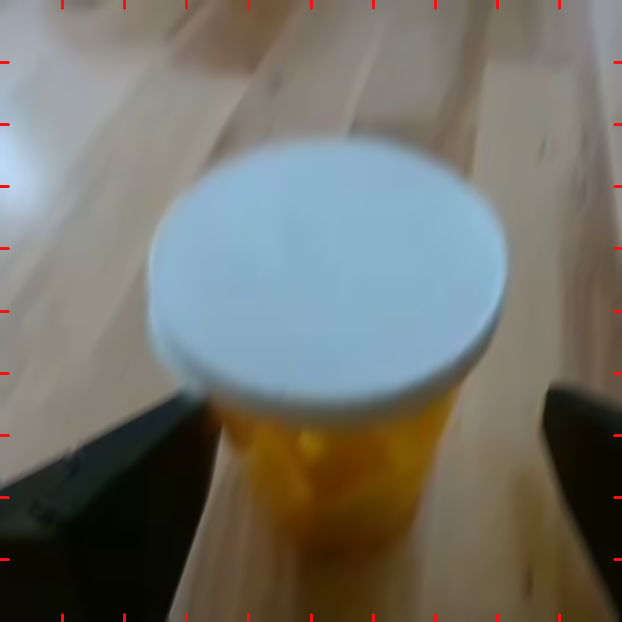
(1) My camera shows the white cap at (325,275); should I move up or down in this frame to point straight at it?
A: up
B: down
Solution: A
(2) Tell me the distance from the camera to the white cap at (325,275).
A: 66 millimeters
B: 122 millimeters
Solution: A
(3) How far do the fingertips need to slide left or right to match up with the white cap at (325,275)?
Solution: 12 millimeters to the left
